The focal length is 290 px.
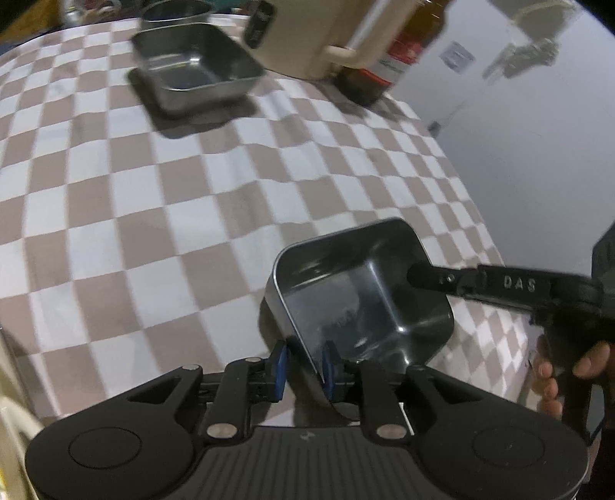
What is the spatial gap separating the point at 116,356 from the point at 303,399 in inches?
4.68

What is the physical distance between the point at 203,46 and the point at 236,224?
22.6 cm

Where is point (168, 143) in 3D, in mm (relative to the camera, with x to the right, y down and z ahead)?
(-109, -109, 191)

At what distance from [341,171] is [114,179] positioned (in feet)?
0.656

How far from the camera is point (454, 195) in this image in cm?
35.5

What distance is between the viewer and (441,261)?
286 millimetres

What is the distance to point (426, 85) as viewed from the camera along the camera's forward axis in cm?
44.4

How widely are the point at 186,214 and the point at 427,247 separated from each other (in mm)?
233

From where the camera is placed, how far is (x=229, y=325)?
6.77 inches

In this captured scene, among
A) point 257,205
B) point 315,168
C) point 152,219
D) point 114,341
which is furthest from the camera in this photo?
point 315,168

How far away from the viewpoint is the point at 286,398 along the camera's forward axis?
6.65 inches

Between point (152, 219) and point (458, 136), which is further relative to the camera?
point (458, 136)

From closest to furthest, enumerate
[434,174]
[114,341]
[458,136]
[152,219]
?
[114,341] → [152,219] → [434,174] → [458,136]

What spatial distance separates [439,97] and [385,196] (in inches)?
14.63

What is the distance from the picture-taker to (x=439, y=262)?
0.284 metres

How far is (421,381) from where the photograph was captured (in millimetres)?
82

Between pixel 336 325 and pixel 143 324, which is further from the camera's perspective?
pixel 336 325

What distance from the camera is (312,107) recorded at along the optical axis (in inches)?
10.98

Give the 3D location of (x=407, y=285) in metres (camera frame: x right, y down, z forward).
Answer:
(0.077, 0.004, 0.208)

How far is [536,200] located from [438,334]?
17.48 inches

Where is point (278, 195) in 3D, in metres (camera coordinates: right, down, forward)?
(-0.021, -0.066, 0.217)

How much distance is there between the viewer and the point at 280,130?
9.54 inches

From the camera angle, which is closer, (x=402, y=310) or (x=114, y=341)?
(x=114, y=341)
